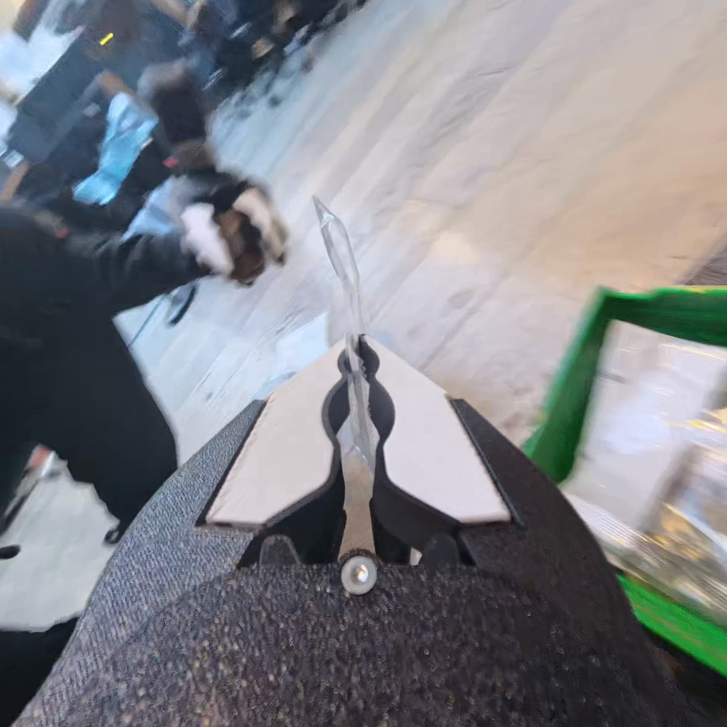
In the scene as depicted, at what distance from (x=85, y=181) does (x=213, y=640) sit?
1660mm

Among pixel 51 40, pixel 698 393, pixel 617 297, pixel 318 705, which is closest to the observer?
pixel 318 705

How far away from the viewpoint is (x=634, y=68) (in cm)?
44.7

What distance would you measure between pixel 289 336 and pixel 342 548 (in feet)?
1.517

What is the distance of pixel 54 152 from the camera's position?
1.060m

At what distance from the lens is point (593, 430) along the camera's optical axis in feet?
0.765

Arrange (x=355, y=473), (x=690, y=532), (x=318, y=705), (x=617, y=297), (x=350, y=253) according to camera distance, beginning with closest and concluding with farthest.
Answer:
(x=318, y=705) → (x=690, y=532) → (x=617, y=297) → (x=355, y=473) → (x=350, y=253)

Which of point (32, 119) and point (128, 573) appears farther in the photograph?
point (32, 119)

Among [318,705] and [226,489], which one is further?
[226,489]

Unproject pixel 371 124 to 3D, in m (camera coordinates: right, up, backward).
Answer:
(0.023, 0.724, -0.981)

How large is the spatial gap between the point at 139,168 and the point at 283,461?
1471mm

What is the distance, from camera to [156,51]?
281.1 centimetres

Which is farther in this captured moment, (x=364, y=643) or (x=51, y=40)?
(x=51, y=40)

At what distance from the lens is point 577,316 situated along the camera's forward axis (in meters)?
0.354

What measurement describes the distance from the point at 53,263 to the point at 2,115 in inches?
41.95

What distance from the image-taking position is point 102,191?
3.907 feet

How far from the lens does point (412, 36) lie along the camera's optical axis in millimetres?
1078

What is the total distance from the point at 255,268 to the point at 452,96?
71.7 centimetres

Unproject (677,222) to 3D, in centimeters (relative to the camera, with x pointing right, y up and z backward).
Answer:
(32.2, 14.5, -33.1)

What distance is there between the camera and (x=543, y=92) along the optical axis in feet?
1.785

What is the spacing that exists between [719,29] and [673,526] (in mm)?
590

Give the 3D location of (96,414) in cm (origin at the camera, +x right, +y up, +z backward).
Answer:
(-34.5, -6.6, -40.7)

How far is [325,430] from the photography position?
8.4 centimetres
